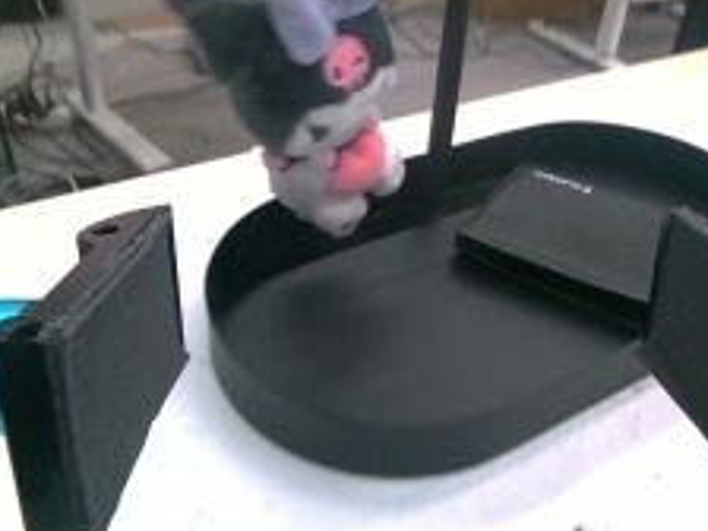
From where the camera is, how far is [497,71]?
223.5cm

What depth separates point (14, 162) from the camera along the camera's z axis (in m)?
1.543

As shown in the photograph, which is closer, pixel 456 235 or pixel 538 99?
pixel 456 235

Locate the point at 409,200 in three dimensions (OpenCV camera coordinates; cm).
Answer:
(3.0, -3.5, 36.8)

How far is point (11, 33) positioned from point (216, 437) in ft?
7.538

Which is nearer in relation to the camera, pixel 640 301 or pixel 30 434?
pixel 30 434

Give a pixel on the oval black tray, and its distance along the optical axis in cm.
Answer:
[396,387], 27.6 cm

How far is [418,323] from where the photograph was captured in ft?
1.006

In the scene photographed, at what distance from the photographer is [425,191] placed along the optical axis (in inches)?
14.38

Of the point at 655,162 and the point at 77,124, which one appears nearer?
the point at 655,162

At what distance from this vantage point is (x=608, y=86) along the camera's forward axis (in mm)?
539

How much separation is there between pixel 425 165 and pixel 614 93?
251 millimetres

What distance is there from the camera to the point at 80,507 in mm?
74

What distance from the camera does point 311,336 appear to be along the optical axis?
0.297m

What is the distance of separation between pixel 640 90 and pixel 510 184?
9.21 inches

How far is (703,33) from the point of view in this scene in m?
1.382

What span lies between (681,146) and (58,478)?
394 mm

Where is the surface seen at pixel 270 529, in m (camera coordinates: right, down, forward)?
(-0.027, 0.086, 0.227)
